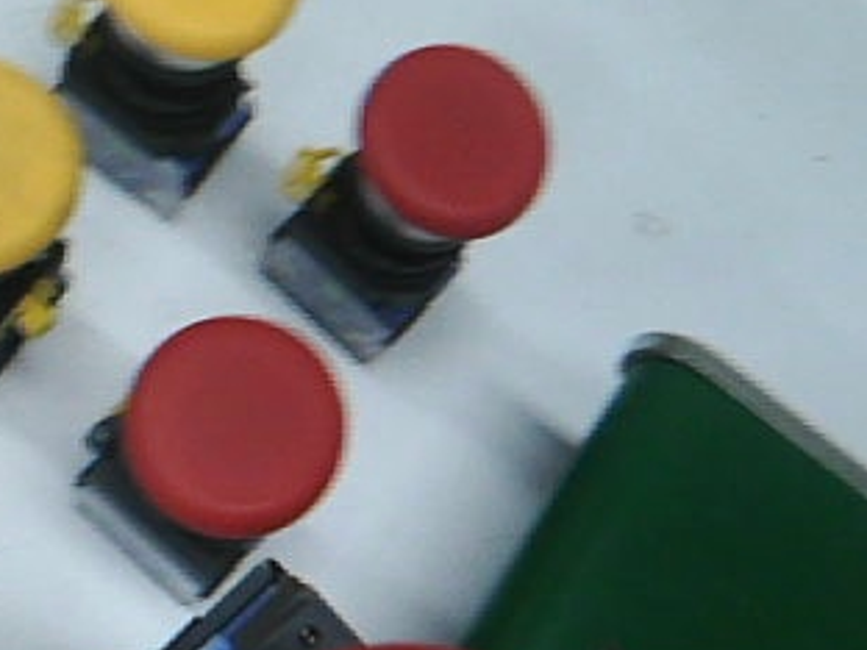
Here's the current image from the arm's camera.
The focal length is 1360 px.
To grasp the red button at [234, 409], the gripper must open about 0.036 m.
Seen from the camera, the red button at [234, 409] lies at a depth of 0.227 m.
